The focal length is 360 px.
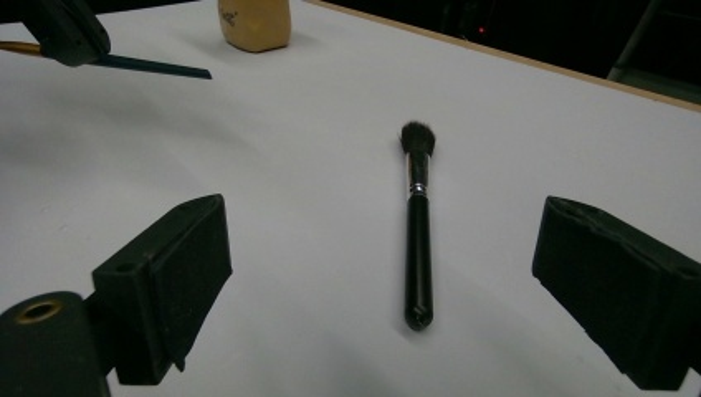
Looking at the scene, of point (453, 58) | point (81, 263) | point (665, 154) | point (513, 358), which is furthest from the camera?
point (453, 58)

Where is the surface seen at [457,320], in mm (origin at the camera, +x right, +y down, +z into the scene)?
(45, 51, 150)

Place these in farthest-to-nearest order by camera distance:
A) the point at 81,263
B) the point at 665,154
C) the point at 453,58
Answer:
the point at 453,58
the point at 665,154
the point at 81,263

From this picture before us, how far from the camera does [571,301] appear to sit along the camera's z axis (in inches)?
3.34

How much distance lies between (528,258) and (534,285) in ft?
0.054

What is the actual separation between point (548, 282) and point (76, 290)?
0.595ft

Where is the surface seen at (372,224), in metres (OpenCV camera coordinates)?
(0.012, 0.014, 0.192)

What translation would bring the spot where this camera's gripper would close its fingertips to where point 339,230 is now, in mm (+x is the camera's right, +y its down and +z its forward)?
(-14, 10, 75)

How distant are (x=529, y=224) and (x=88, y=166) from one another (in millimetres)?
266

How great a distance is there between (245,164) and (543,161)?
0.202 m

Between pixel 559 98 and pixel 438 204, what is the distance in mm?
215

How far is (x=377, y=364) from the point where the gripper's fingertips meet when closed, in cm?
6.0

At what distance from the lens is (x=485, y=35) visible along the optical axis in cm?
188.9

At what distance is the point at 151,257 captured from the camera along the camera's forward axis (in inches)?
2.48

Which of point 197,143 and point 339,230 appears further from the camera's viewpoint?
point 197,143

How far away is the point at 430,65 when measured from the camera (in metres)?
0.385

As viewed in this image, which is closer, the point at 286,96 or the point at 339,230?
the point at 339,230

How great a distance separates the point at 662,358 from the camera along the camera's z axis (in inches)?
2.56

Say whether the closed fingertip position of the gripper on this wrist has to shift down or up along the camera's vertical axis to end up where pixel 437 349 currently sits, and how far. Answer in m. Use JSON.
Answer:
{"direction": "down", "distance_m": 0.053}

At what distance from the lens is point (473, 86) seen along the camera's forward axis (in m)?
0.345

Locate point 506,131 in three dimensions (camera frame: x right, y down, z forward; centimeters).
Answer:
(12.2, -5.2, 28.0)

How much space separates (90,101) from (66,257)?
0.176m

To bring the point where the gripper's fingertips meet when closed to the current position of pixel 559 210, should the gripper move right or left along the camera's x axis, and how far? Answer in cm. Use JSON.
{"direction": "right", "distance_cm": 4.2}

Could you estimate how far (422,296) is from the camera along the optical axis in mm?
145

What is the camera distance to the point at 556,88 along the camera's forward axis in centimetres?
35.2

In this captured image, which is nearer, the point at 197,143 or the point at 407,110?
the point at 197,143

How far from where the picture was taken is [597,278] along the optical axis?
7.7 centimetres
